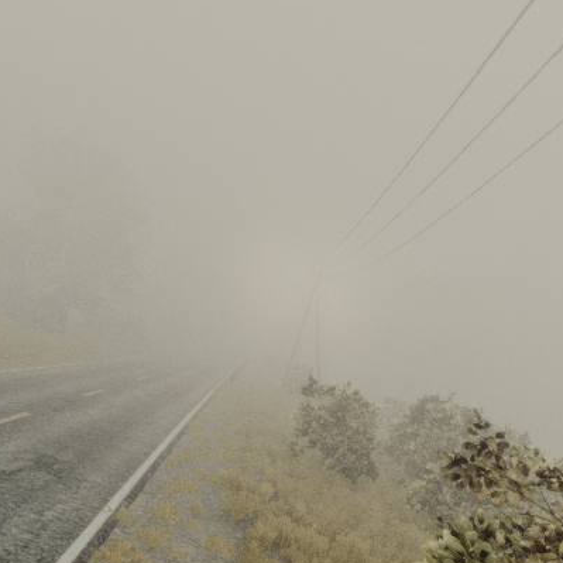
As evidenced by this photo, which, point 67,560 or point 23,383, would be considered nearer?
point 67,560

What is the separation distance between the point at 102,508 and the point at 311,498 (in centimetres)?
548

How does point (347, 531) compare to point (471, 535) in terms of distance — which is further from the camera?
point (347, 531)

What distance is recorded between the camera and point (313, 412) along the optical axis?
14.5 metres

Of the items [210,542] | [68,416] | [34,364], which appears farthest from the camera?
[34,364]

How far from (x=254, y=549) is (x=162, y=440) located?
7.11 m

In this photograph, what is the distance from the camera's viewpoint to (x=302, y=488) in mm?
11516

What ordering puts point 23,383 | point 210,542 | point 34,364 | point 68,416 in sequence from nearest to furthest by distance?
point 210,542
point 68,416
point 23,383
point 34,364

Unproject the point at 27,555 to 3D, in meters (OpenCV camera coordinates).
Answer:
(-3.37, 3.64, 5.56)

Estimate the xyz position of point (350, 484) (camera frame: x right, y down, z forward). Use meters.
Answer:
(2.16, 6.45, 13.52)

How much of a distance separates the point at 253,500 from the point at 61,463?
419 cm

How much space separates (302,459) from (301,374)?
24.7 meters

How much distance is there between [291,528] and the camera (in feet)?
27.8

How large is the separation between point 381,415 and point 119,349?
23150 millimetres

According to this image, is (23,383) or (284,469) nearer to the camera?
(284,469)

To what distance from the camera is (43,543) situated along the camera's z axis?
5.92m

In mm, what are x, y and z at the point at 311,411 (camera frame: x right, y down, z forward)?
(971, 4395, 14557)

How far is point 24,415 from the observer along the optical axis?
37.7 feet

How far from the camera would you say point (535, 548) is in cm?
413

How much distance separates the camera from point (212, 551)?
731 centimetres
